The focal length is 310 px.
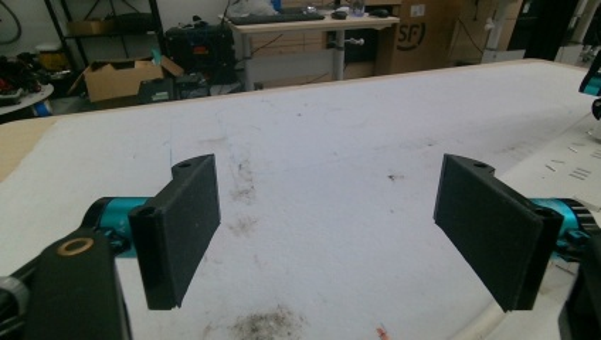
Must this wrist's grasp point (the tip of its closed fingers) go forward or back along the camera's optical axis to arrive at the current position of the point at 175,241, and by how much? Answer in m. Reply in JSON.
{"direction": "back", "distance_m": 0.042}

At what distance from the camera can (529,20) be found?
8.507ft

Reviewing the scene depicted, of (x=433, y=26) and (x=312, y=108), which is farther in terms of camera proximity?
(x=433, y=26)

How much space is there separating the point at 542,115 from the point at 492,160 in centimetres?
15.4

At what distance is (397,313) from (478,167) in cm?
9.3

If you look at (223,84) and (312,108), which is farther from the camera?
(223,84)

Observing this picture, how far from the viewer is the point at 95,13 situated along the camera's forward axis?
104.46 inches

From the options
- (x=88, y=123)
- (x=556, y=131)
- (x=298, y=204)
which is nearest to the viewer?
(x=298, y=204)

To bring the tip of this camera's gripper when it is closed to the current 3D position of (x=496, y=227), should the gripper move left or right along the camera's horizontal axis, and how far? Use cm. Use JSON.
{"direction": "right", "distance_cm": 4.0}

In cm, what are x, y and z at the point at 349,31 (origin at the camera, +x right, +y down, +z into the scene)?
(36.2, -103.1, 228.5)

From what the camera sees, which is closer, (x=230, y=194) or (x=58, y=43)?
(x=230, y=194)

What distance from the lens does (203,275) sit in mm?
173

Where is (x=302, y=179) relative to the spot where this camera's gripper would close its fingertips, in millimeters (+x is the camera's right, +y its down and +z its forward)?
(-8, 0, 140)

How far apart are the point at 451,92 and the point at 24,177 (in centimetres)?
49.5

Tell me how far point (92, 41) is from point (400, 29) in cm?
258.7

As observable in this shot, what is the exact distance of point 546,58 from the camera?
1245 mm

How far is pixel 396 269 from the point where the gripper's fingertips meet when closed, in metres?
0.09

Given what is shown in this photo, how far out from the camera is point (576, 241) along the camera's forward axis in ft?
0.22

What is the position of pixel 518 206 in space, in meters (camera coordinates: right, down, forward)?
(0.050, 0.008, 0.071)

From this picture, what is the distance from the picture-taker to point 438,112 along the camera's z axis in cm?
37.0

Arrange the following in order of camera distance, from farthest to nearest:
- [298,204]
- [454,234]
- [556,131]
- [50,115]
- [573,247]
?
[50,115] > [556,131] > [298,204] > [454,234] > [573,247]

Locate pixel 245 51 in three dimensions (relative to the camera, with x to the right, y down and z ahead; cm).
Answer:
(-31.0, -66.9, 173.4)

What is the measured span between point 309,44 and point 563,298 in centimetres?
242.5

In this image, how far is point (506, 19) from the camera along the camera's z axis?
2.11 m

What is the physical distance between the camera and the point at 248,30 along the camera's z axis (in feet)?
4.25

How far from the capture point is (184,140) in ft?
1.04

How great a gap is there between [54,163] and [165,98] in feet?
4.12
